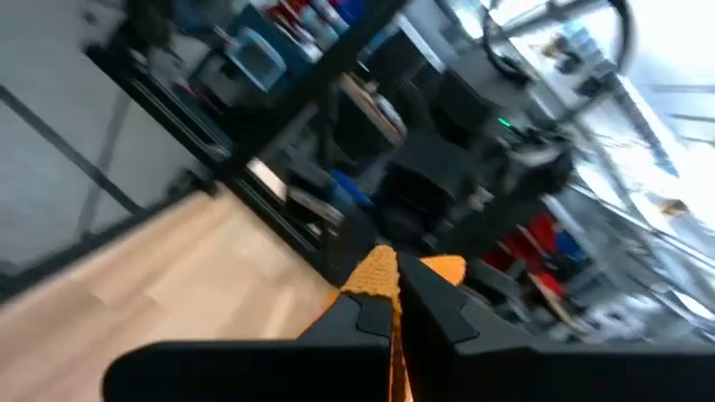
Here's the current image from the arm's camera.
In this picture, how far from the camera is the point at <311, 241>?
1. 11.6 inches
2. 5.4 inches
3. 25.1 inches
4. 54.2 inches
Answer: 3
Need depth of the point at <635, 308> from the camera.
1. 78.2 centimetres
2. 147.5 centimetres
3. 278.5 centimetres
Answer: 3
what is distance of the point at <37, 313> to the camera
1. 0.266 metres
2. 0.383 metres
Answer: 1
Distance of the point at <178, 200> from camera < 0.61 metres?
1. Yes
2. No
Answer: 1
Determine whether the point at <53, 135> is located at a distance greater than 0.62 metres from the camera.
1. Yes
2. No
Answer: 1
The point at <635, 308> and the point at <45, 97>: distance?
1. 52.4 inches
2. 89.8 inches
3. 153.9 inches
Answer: 3
